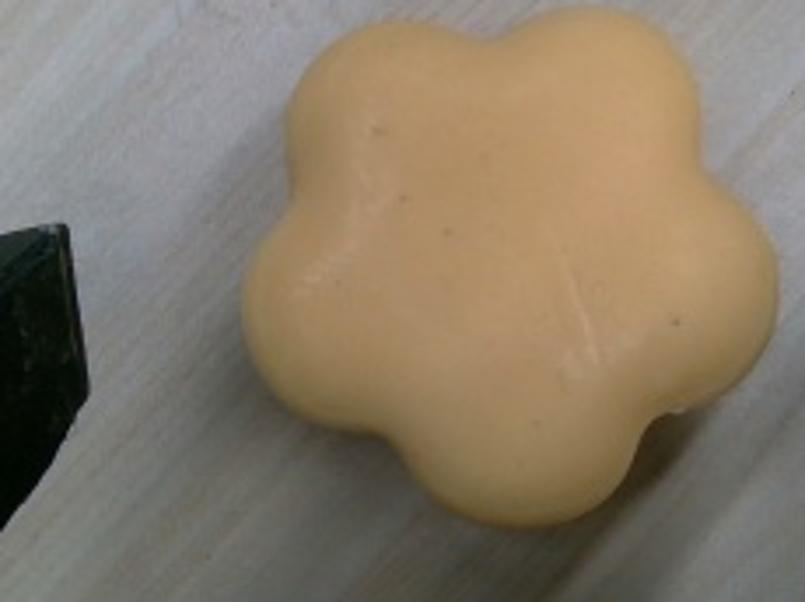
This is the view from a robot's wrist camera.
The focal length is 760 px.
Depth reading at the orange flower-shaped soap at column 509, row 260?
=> 8.5 centimeters
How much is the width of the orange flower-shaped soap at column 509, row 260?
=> 6.0 centimeters
